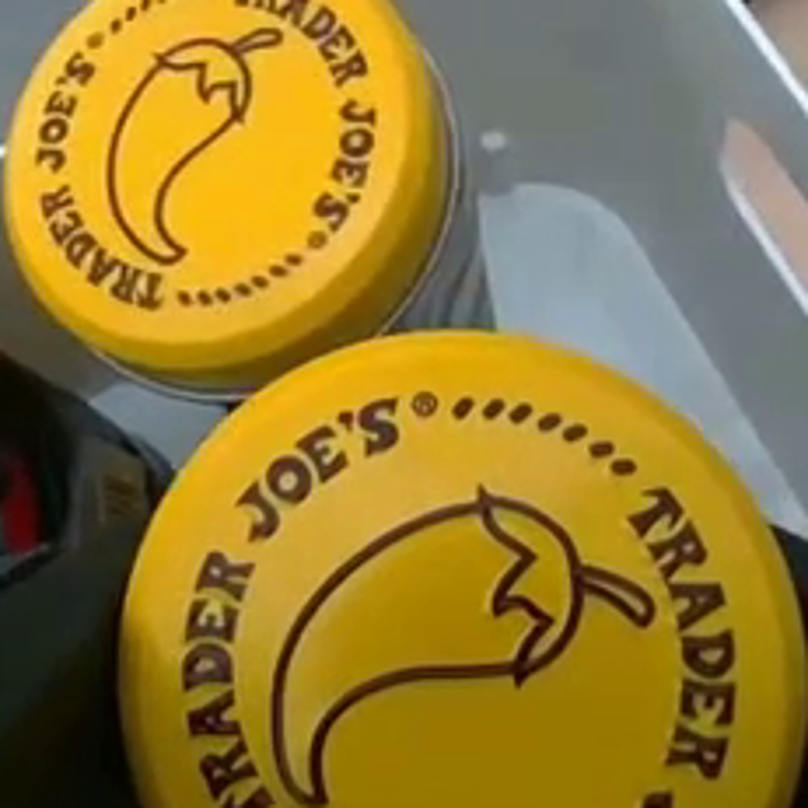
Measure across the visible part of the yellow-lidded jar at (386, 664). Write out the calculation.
Real size ≈ 4.5 cm
Edge pixels: (127, 664), (806, 664)
Apparent size = 806 - 127 = 679 px
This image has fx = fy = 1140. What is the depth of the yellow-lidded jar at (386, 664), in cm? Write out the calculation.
Distance from the camera = focal length * real size / apparent size = 1140 * 4.5 / 679 = 7.6 cm
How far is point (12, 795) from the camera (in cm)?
6.6
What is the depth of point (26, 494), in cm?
14.9
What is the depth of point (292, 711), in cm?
7.5
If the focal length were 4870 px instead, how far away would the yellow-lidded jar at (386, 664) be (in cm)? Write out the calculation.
Distance from the camera = focal length * real size / apparent size = 4870 * 4.5 / 679 = 32.3 cm
